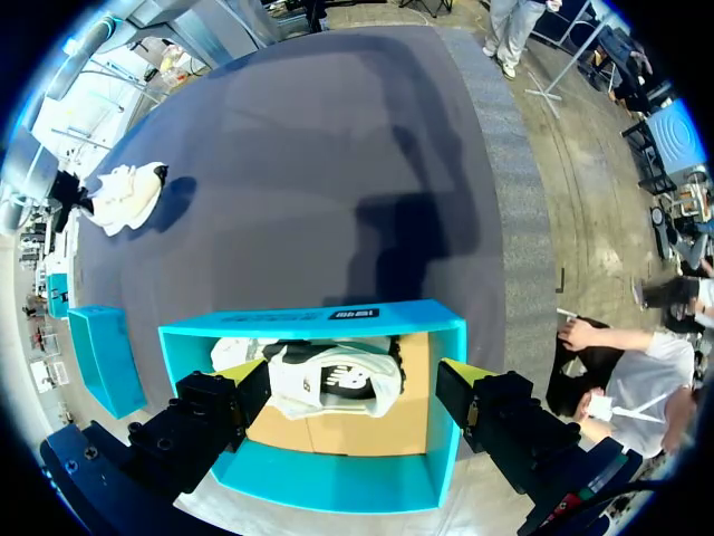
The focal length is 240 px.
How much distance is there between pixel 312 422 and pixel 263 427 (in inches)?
4.33

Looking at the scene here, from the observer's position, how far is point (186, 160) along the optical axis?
0.379 m

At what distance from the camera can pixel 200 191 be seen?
0.373 meters

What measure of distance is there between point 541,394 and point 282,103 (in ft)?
2.466

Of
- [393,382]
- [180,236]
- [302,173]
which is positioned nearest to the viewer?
[393,382]

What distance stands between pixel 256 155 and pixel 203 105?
0.281 m

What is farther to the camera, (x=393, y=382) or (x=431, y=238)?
(x=431, y=238)

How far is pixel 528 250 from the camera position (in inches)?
12.19

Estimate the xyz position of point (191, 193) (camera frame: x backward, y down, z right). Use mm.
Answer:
(-376, -162, -334)

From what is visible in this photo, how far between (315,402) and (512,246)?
360 mm

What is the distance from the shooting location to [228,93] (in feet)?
1.206

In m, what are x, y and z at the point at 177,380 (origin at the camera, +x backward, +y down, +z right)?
(-0.244, 0.154, -0.257)

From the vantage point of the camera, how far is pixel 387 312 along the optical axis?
268mm

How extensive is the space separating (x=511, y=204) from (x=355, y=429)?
1.492ft

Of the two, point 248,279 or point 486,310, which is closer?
point 486,310

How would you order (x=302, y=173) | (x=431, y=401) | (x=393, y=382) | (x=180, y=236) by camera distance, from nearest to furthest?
(x=393, y=382) < (x=431, y=401) < (x=302, y=173) < (x=180, y=236)

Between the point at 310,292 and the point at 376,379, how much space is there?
0.542 feet

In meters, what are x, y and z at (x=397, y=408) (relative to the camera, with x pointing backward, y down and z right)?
(-0.331, 0.216, 0.068)

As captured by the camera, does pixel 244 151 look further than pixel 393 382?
Yes

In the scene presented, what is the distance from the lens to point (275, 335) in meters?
0.210

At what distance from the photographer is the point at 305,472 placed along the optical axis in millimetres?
294

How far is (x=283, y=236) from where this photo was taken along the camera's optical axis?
1.155 feet

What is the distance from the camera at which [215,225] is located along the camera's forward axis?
0.368 meters
